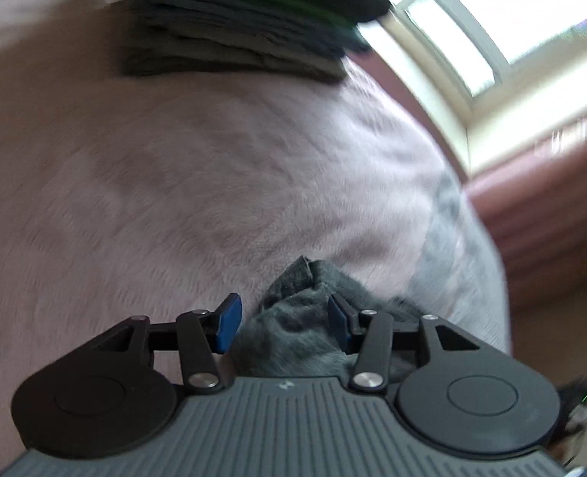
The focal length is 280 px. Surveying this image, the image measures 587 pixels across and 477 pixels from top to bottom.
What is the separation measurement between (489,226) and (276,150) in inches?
40.13

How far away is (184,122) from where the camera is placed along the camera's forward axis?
0.207 metres

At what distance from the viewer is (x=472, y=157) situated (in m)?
1.096

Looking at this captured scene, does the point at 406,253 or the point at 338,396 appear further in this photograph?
the point at 406,253

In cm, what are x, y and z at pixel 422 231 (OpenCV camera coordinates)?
(14.9, -0.7, 30.5)

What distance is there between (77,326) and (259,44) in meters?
0.285

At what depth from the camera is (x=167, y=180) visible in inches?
7.22

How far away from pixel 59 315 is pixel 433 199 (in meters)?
0.414

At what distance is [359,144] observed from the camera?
310mm

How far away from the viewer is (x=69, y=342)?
0.112m

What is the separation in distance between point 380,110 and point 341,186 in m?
0.208

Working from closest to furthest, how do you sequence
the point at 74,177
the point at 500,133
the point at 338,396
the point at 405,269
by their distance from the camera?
1. the point at 338,396
2. the point at 74,177
3. the point at 405,269
4. the point at 500,133

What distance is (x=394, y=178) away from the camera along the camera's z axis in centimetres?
31.9

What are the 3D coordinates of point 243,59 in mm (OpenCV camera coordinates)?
(-50, -183, 246)

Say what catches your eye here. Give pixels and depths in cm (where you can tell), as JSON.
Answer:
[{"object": "window", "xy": [460, 36]}, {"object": "pink sheet", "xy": [178, 172], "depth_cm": 19.0}, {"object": "grey garment", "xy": [302, 319]}]

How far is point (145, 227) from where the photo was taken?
0.164 meters

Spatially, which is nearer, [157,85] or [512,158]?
[157,85]

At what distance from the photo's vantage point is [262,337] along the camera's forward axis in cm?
16.0
